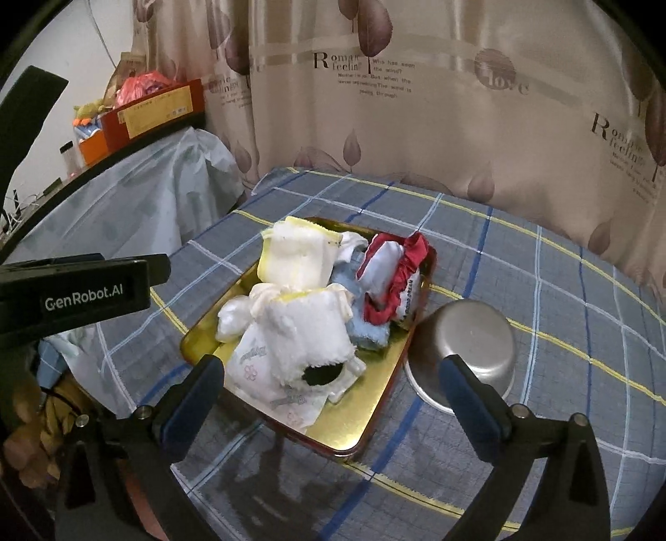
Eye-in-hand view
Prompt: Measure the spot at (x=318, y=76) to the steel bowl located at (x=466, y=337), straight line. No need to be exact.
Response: Going straight from the spot at (x=318, y=76) to the steel bowl located at (x=466, y=337) covers 56cm.

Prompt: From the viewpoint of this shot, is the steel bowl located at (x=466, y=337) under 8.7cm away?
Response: No

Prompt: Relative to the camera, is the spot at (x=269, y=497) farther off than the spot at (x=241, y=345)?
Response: No

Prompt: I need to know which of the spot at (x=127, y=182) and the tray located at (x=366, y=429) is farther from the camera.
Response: Comparing the tray located at (x=366, y=429) and the spot at (x=127, y=182), the more distant object is the spot at (x=127, y=182).

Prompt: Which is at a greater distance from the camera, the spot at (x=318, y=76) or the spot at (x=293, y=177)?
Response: Ranking the spot at (x=318, y=76) and the spot at (x=293, y=177) by depth, the farther comes out as the spot at (x=293, y=177).

